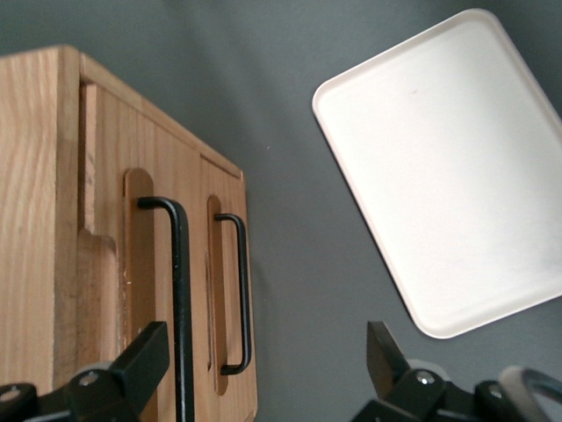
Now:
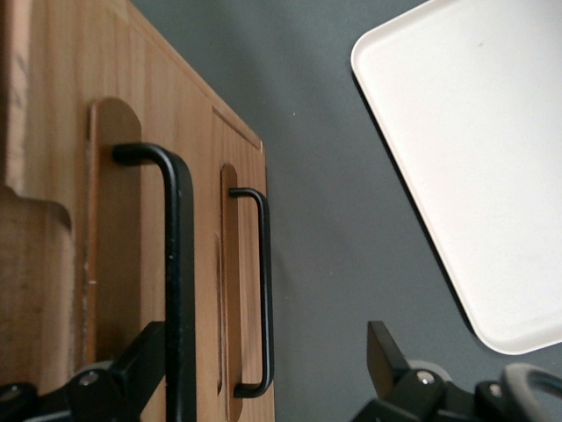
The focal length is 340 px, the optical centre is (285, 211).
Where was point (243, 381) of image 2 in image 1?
[228, 363]
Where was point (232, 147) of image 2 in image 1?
[216, 181]
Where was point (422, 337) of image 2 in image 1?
hidden
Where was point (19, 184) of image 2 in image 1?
[92, 227]
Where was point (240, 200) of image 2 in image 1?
[223, 222]
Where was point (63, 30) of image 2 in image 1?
[110, 134]
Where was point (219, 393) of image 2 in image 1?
[209, 370]
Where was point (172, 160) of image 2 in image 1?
[175, 206]
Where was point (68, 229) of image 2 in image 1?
[114, 251]
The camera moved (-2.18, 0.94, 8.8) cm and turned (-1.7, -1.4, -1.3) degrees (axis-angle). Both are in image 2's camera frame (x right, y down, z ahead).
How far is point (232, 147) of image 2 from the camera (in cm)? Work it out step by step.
Match in image 1: (216, 181)
Lens distortion: small
Without the rotation = (216, 181) rotated by (1.7, 1.4, 1.3) degrees = (225, 170)
Shift in y = 170 - 147 = 23 px
Pixels from centre = 170 - 211 = -41 px
Depth = (focal length · move down - pixels from centre · move ahead) / shift = (340 · 0.94 - (-41) · 8.8) / 23 = (319.6 - (-360.8)) / 23 = 680.4 / 23 = 29.6 cm
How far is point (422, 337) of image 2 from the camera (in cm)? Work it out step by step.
Match in image 1: hidden, so can't triangulate
Depth by eye ≈ 36.9 cm
